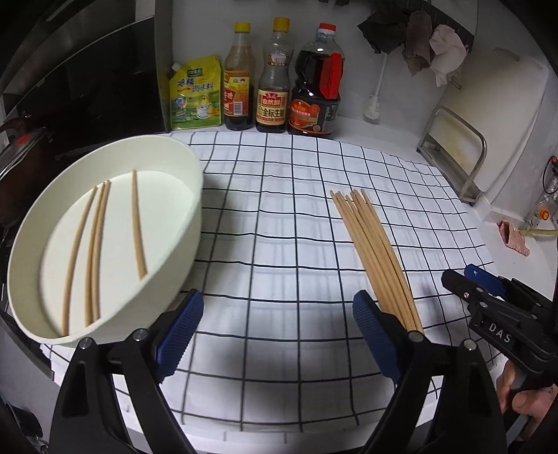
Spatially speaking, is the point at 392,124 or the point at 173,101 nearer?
the point at 173,101

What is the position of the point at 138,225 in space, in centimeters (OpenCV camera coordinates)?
(-16.2, -1.1, 20.9)

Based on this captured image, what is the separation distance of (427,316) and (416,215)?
18.0 cm

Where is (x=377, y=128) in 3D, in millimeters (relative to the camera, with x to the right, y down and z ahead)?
(256, -275, 466)

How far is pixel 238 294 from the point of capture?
0.201m

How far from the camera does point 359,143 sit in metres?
0.458

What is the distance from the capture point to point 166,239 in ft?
0.667

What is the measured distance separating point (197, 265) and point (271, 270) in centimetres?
7.9

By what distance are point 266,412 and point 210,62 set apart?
590mm

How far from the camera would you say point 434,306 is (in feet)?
0.667

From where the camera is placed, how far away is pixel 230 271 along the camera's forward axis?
0.708 feet

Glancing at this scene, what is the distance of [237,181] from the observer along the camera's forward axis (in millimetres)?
309

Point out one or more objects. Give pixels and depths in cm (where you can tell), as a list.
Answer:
- checked cloth (279,227): 26.0 cm
- white oval tub (45,314)
- yellow pouch (196,94): 38.7 cm

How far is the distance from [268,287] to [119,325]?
0.143 metres

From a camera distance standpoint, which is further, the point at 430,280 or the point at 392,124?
the point at 392,124

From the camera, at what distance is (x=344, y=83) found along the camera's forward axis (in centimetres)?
39.1

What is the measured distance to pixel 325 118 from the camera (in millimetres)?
370

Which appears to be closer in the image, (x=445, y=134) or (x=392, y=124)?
(x=445, y=134)
